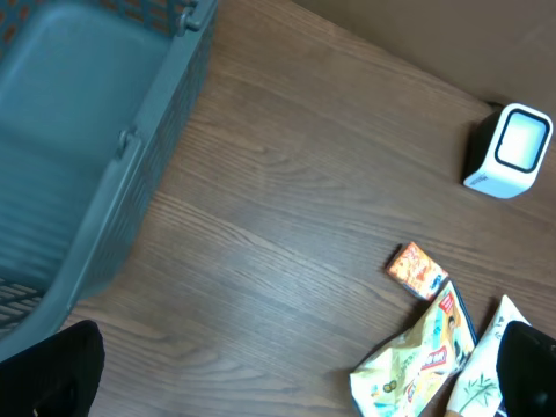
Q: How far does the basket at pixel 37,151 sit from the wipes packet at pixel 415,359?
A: Somewhere around 54.1 cm.
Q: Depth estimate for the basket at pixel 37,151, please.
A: Around 47.3 cm.
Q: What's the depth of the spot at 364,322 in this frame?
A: It's about 52.1 cm away.
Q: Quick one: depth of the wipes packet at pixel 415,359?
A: I'd say 47.2 cm.
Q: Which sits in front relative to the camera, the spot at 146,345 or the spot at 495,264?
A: That's the spot at 146,345.
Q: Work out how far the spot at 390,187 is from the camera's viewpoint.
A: Looks like 57.3 cm.
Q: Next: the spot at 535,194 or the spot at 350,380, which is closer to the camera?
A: The spot at 350,380 is closer to the camera.
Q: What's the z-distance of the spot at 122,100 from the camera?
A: I'd say 50.2 cm.
